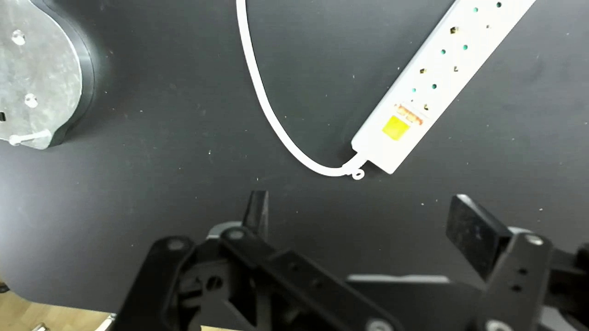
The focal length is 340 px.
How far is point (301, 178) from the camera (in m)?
0.394
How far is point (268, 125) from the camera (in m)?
0.383
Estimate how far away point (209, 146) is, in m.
0.402
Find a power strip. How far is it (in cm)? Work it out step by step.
Position in the image: (475, 25)
Edge pixels: (416, 53), (461, 89)
Span in pixels = √((461 − 416)² + (89 − 53)²) = 58 px
Physical span ≈ 5.5 cm
Depth = focal length × physical span ÷ span in pixels = 340 × 5.5 ÷ 58 = 32.2 cm
